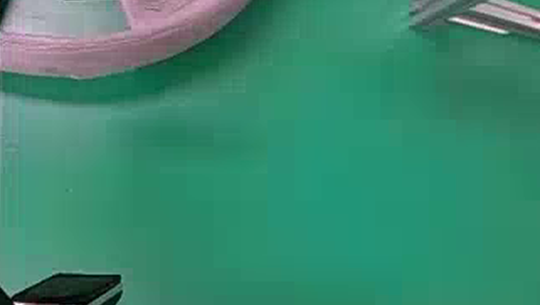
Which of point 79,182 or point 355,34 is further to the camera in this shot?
point 355,34

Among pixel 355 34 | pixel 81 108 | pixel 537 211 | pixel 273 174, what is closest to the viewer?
pixel 81 108

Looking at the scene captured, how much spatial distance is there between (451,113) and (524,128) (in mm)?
96

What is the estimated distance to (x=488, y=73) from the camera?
33.7 cm

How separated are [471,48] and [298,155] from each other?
0.687ft

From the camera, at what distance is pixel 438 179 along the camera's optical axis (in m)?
0.31

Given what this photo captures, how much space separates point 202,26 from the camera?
0.23m

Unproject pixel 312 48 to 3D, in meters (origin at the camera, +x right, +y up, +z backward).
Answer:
(0.034, 0.084, -0.288)

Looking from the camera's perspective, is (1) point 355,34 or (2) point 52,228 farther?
(1) point 355,34

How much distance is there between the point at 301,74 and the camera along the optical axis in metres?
0.28

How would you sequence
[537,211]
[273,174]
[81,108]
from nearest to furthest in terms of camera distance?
1. [81,108]
2. [273,174]
3. [537,211]

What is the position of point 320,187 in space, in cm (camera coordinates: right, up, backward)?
(4.0, -2.7, -28.2)

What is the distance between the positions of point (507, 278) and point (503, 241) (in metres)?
0.04

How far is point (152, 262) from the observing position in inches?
9.72

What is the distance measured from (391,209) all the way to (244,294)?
13.4cm

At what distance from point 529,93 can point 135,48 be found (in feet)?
1.23

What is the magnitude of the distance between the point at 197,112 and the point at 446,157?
22.1cm

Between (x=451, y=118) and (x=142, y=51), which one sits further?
(x=451, y=118)

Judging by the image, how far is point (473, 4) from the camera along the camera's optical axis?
25.4cm

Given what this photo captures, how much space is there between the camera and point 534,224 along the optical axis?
34.5 centimetres

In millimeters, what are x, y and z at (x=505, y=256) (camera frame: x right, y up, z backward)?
(226, -101, -333)

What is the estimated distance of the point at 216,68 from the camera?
26.5 centimetres

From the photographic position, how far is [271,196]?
10.67 inches
